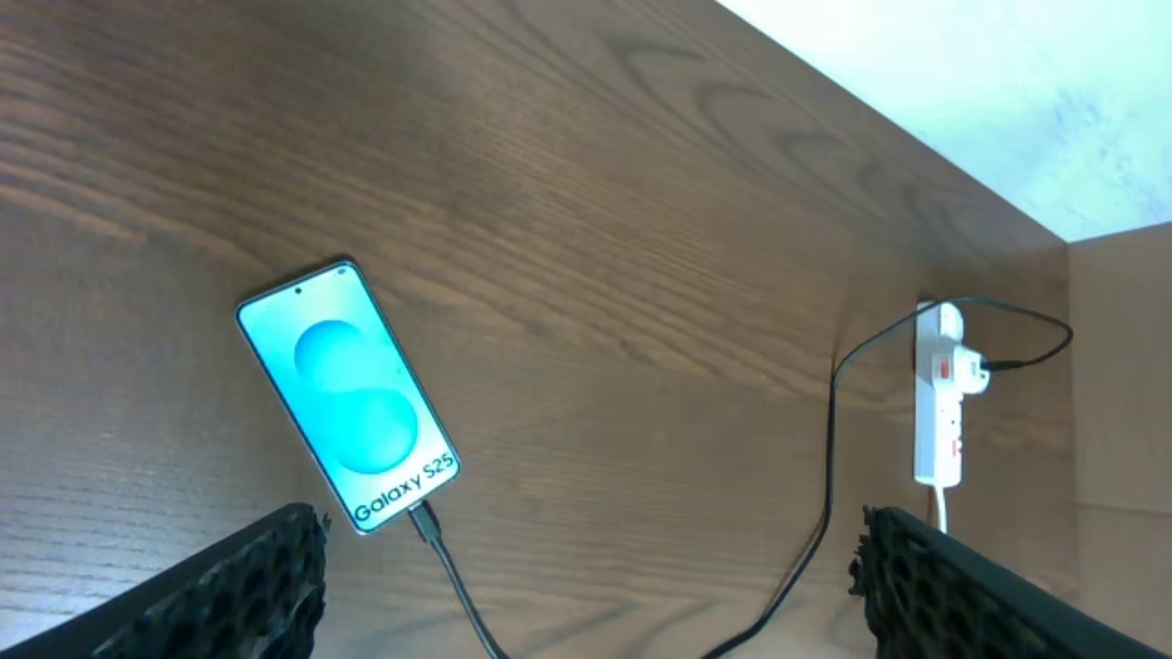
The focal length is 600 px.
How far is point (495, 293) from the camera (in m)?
0.40
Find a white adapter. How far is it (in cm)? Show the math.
Pixel: (949, 372)
Opposite edges: (950, 486), (952, 304)
Span in the image = √((952 − 950)² + (486 − 304)²) = 182 px
True span ≈ 20.3 cm
Distance = focal length × true span ÷ span in the image = 600 × 20.3 ÷ 182 = 66.9 cm
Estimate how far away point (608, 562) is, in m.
0.43
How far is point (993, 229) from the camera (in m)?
0.82
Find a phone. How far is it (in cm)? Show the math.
Pixel: (319, 335)
Opposite edges: (290, 281), (410, 505)
Span in the image = √((410 − 290)² + (505 − 281)²) = 254 px
True span ≈ 14.5 cm
Distance = focal length × true span ÷ span in the image = 600 × 14.5 ÷ 254 = 34.3 cm
